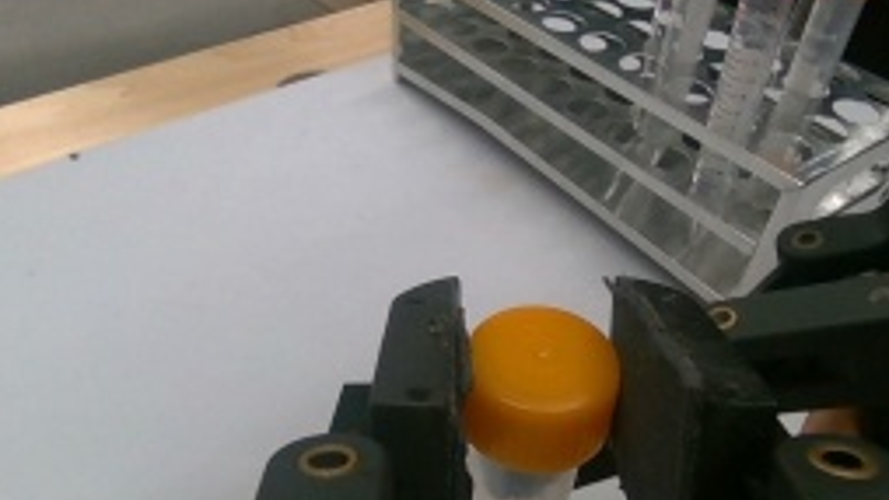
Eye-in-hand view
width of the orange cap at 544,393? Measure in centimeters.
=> ~1.6 centimetres
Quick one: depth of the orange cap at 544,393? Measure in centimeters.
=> ~8.4 centimetres
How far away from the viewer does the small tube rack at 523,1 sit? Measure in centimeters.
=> ~35.1 centimetres
